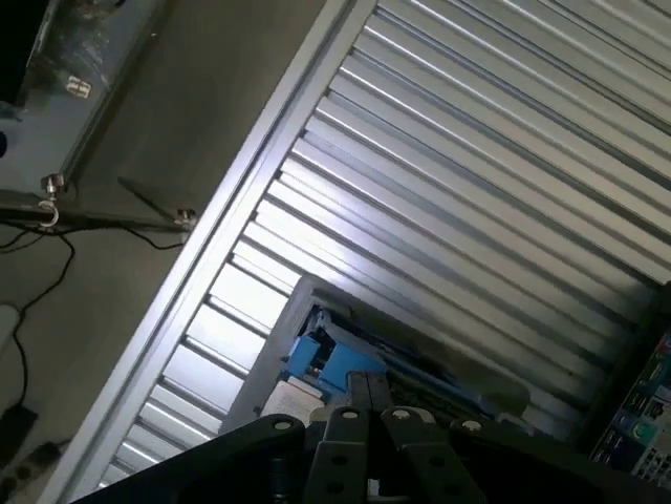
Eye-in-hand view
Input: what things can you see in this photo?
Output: slatted metal surface, grey bin with blue parts, circuit board, black gripper, cables
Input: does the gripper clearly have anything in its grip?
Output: nothing that can be clearly seen
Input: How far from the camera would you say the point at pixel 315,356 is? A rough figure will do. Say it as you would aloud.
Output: eighteen centimetres
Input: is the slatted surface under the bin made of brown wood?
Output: no, it's silvery and looks like metal.
